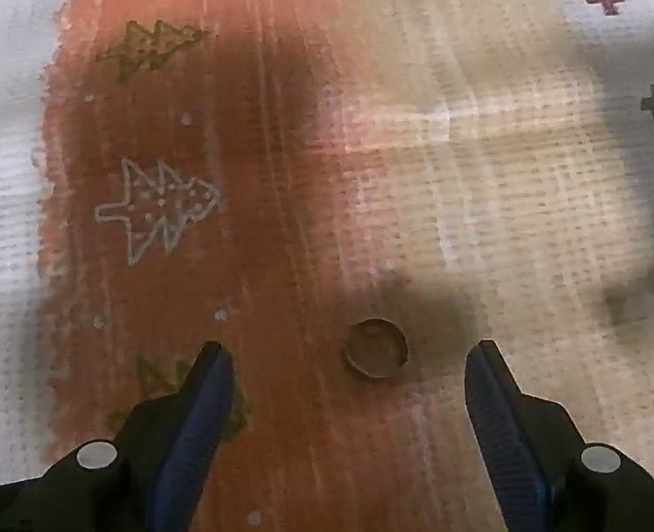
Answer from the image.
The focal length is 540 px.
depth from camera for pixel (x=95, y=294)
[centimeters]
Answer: Close to 16.0 cm.
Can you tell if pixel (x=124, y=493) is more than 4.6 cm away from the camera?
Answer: yes
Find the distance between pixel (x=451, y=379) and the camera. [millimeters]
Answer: 158 mm, roughly.
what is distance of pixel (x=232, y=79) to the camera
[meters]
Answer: About 0.180 m.
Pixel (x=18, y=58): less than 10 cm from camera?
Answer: no
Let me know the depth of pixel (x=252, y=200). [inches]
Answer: Approximately 6.7 in.
